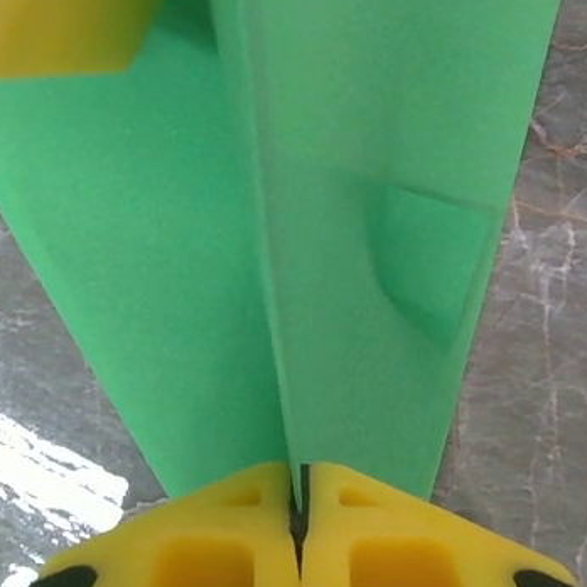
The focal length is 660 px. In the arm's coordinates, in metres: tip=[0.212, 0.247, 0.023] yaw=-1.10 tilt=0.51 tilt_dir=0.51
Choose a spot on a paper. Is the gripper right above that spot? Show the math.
Paper: at (351, 152)
Going straight down, the gripper lands at: (309, 473)
Gap right in the picture ~ 0.007 m
Gap up in the picture ~ 0.050 m
Picture right, in the arm's axes = (cos(yaw), sin(yaw)) = (cos(-1.10), sin(-1.10)) = (0.454, -0.891)
Picture up, in the arm's axes = (-sin(yaw), cos(yaw)) = (0.891, 0.454)
Move = gap right * picture right + gap up * picture up = 0.007 * (0.454, -0.891) + 0.050 * (0.891, 0.454) = (0.048, 0.016) m
Goal = tip + move = (0.212, 0.247) + (0.048, 0.016) = (0.260, 0.263) m
Distance to move = sqrt(0.048**2 + 0.016**2) = 0.051 m
Lined up (within 0.02 m)? 0.051 >= 0.02, so no
